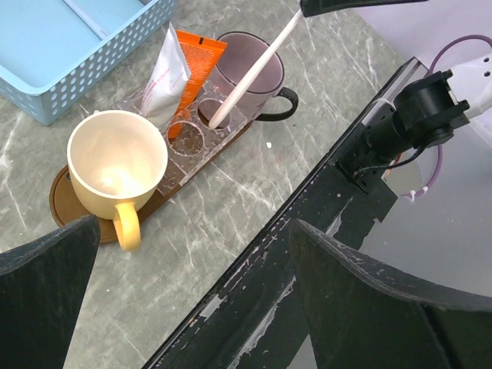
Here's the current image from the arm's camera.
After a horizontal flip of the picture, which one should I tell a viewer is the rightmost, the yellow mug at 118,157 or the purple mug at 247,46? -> The yellow mug.
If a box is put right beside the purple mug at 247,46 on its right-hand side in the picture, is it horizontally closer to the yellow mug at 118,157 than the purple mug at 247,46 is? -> No.
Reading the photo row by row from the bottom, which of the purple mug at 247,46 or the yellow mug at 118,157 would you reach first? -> The yellow mug.
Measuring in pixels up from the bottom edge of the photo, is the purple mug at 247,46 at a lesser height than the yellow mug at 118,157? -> No.
